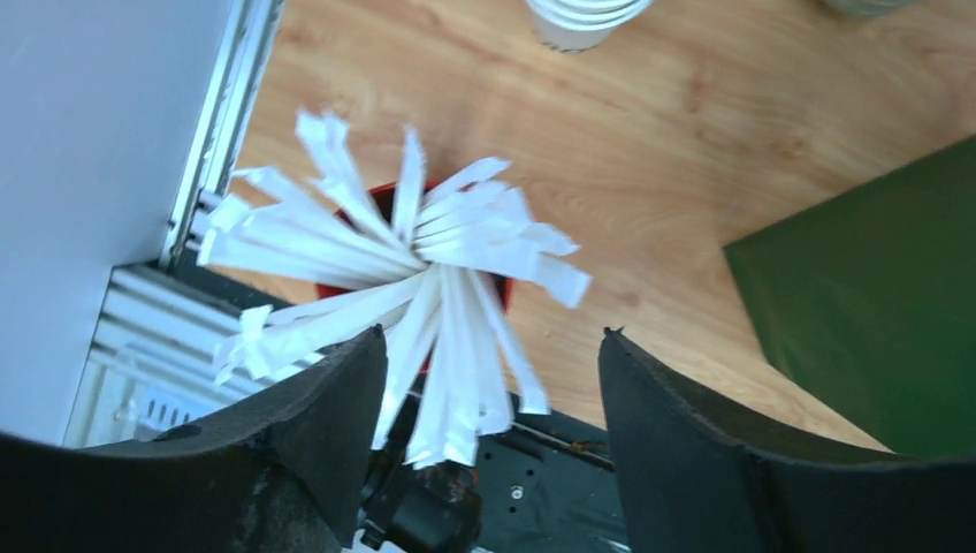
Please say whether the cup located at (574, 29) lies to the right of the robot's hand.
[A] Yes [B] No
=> A
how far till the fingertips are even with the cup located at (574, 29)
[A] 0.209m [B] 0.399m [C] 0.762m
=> A
